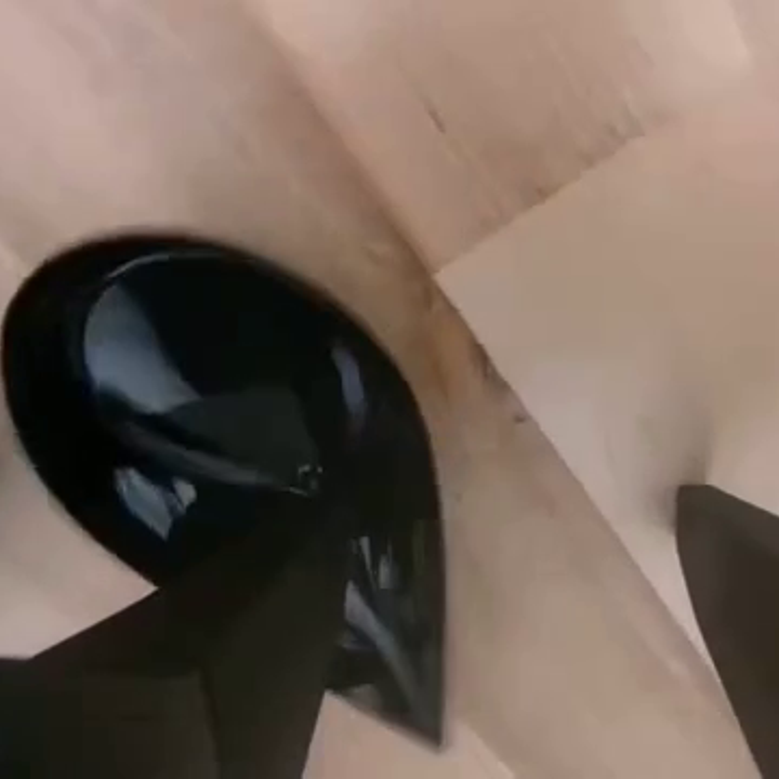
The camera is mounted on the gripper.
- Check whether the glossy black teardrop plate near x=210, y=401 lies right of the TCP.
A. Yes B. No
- B
